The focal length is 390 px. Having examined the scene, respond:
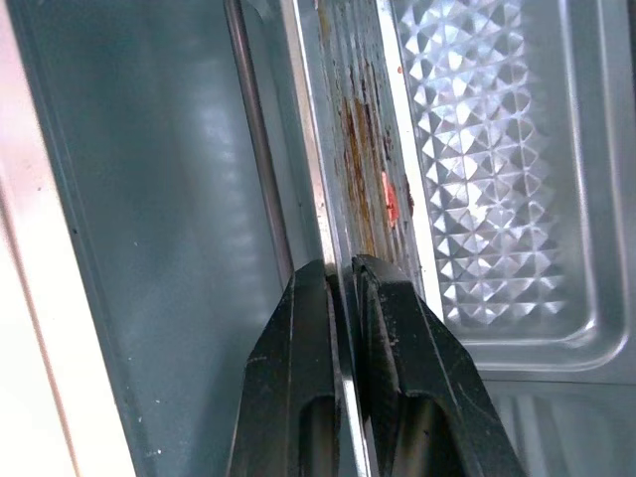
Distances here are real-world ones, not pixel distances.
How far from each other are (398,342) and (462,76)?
225mm

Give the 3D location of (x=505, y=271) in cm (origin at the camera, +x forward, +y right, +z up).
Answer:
(25.6, 12.7, -2.2)

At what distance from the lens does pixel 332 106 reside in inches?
3.83

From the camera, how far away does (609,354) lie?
22.8 cm

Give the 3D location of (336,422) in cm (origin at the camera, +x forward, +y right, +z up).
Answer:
(6.1, 0.4, -2.9)

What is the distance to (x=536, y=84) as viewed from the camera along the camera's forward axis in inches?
8.63

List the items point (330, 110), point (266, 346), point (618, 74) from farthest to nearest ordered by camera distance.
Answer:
1. point (618, 74)
2. point (330, 110)
3. point (266, 346)

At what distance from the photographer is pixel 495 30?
227 millimetres

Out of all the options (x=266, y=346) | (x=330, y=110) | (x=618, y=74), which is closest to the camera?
(x=266, y=346)

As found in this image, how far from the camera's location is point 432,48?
243 millimetres

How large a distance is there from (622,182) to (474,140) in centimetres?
8.0

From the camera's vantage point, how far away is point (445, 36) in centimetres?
24.0

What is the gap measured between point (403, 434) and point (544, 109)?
8.78 inches

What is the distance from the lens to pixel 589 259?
0.758 feet

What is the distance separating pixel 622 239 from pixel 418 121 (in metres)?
0.13

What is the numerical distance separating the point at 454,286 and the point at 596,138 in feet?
0.37

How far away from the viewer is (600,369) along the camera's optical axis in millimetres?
231

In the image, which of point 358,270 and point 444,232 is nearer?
point 358,270

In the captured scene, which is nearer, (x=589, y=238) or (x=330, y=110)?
(x=330, y=110)

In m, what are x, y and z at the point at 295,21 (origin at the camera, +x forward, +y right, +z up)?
(0.085, -0.004, 0.047)

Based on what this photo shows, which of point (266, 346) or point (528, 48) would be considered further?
point (528, 48)

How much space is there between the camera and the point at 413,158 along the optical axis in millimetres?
246
